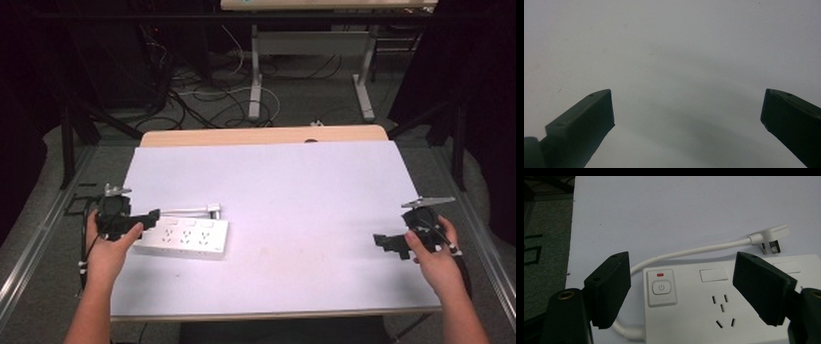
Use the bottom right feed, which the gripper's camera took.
The switch seen at [662, 288] is roughly 2 cm across.
